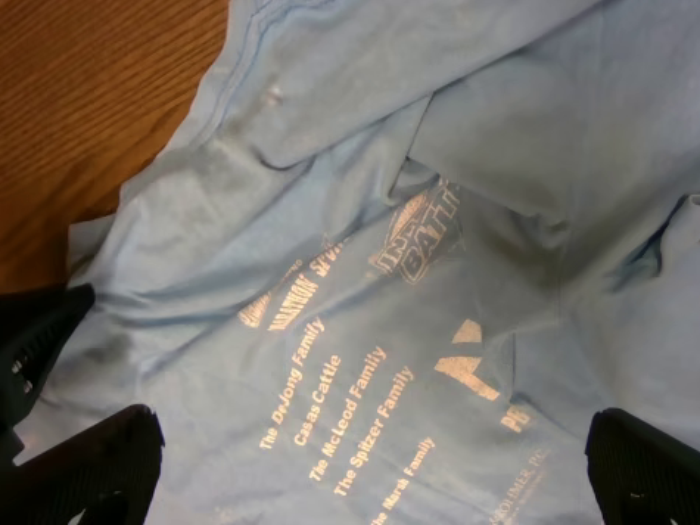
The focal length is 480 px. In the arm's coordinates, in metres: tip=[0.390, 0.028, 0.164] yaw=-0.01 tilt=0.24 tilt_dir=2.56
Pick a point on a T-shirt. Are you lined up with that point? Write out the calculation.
T-shirt: at (404, 273)
Where the gripper would land: (440, 230)
Error right in the picture ≈ -0.019 m
Error up in the picture ≈ -0.026 m
Picture right, in the arm's axes = (cos(yaw), sin(yaw)) = (cos(-0.01), sin(-0.01)) = (1.000, -0.010)
Picture up, in the arm's axes = (-sin(yaw), cos(yaw)) = (0.010, 1.000)
Move = error right × picture right + error up × picture up = -0.019 × (1.000, -0.010) + (-0.026) × (0.010, 1.000) = (-0.019, -0.026) m
Goal = tip + move = (0.390, 0.028) + (-0.019, -0.026) = (0.371, 0.002) m
Distance to move = √((-0.019)² + (-0.026)²) = 0.032 m
Lined up (within 0.02 m)? 0.032 ≥ 0.02, so no
